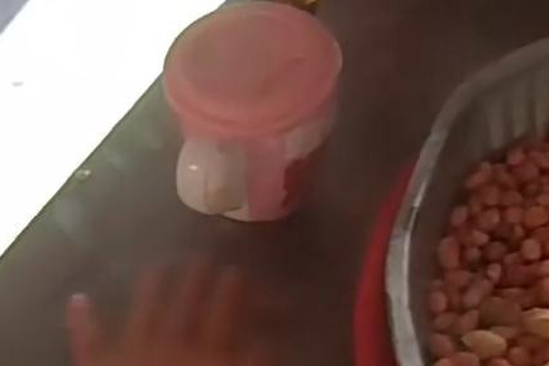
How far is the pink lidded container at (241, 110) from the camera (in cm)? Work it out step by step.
Opposite edges: (250, 0), (250, 222)
Actual size ≈ 12.2 cm
Apparent size = 222 − 0 = 222 px
Focal length ≈ 820 px
Depth = focal length × actual size / apparent size = 820 × 12.2 / 222 = 45.1 cm
